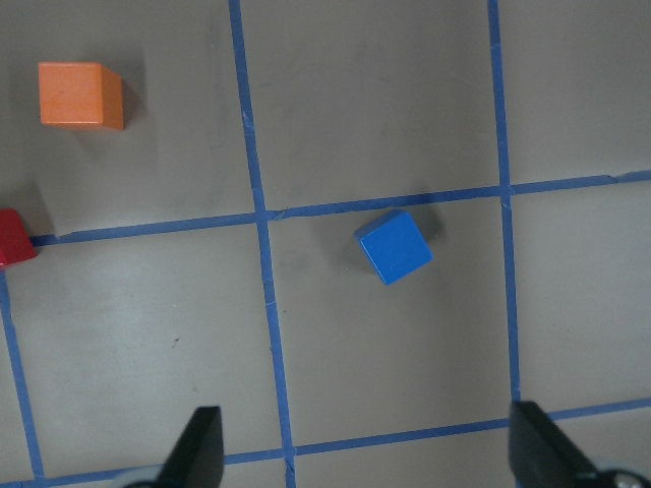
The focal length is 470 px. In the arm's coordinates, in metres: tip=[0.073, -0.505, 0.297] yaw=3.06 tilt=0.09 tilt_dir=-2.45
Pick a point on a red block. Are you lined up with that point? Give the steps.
Red block: pixel (16, 249)
Spot straight below the gripper: (321, 289)
Offset right in the picture: about -0.266 m
Offset up in the picture: about 0.047 m
Picture right, in the arm's axes = (cos(yaw), sin(yaw)) = (cos(3.06), sin(3.06)) = (-0.997, 0.082)
Picture up, in the arm's axes = (-sin(yaw), cos(yaw)) = (-0.082, -0.997)
Move = offset right * picture right + offset up * picture up = -0.266 * (-0.997, 0.082) + 0.047 * (-0.082, -0.997) = (0.261, -0.069) m
New position = tip + move = (0.073, -0.505) + (0.261, -0.069) = (0.334, -0.574) m
Distance to move = sqrt(0.261^2 + (-0.069)^2) = 0.270 m
Lined up (within 0.02 m)? 0.270 >= 0.02, so no
